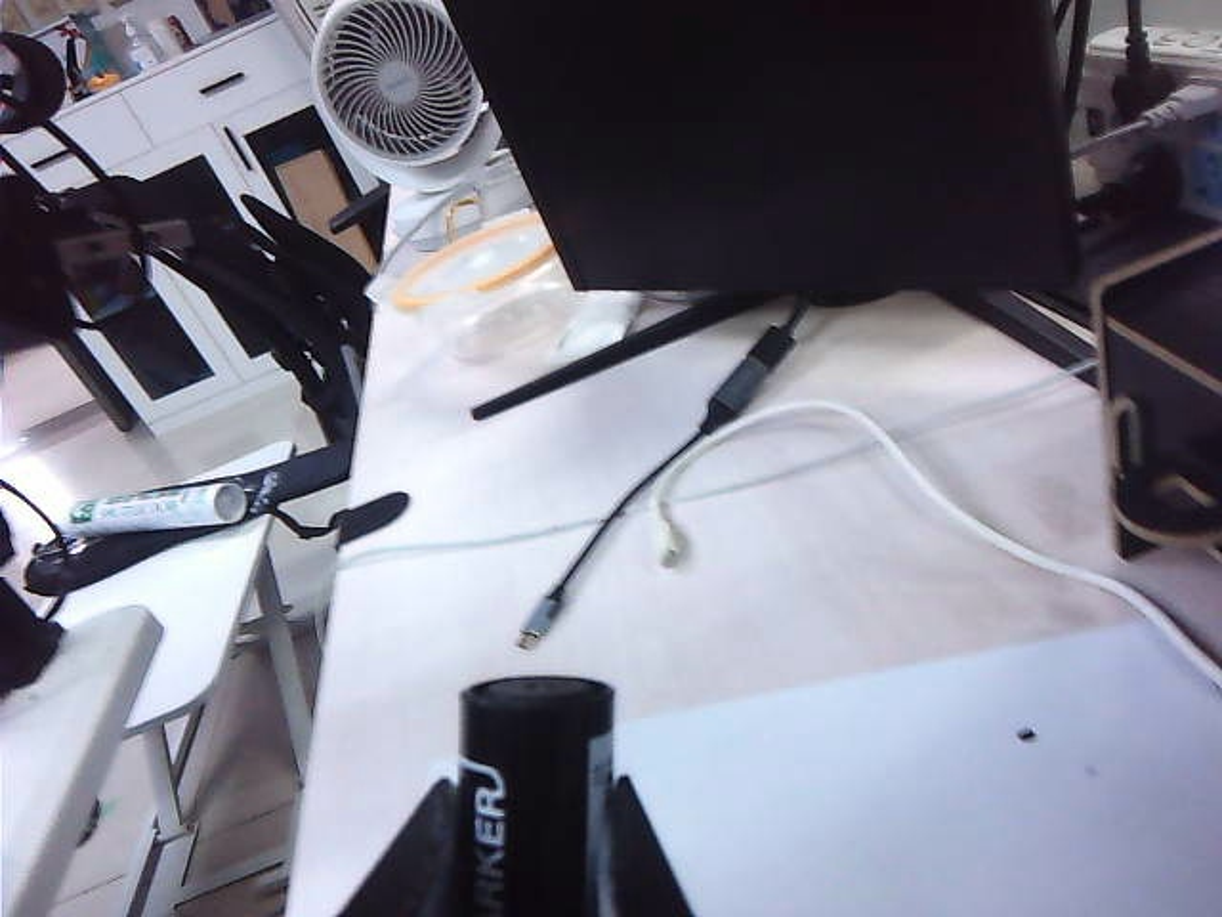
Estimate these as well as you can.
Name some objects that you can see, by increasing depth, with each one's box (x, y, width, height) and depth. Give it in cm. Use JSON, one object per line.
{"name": "black monitor", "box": [445, 0, 632, 296], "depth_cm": 43.9}
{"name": "white cable", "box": [1071, 80, 151, 79], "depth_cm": 45.7}
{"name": "black adapter cable", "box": [1111, 0, 65, 124], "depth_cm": 49.0}
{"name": "black adapter cable", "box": [517, 298, 294, 352], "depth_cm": 52.1}
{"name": "white fan", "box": [311, 0, 189, 235], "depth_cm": 101.0}
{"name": "white bottle", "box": [63, 481, 185, 56], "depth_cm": 146.5}
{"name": "white cabinet", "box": [8, 19, 366, 411], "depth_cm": 295.8}
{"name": "white bottle", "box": [122, 15, 38, 58], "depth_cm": 312.6}

